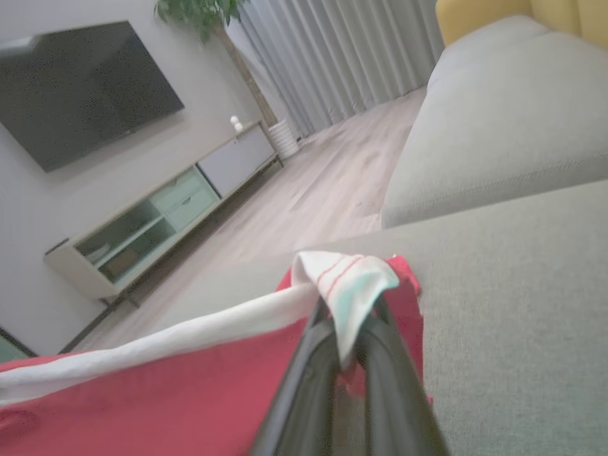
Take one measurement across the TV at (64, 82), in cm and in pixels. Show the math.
Actual size ~ 75.9 cm
Edges: (41, 34), (96, 149)
Apparent size = sqrt((96 - 41)**2 + (149 - 34)**2) = 127 px
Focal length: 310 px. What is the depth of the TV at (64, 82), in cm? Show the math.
Distance = focal length * actual size / apparent size = 310 * 75.9 / 127 = 185.3 cm
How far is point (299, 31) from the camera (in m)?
3.415
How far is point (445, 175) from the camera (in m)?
0.599
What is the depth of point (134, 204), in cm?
195.3
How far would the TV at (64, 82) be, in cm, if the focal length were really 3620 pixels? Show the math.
Distance = focal length * actual size / apparent size = 3620 * 75.9 / 127 = 2163.4 cm
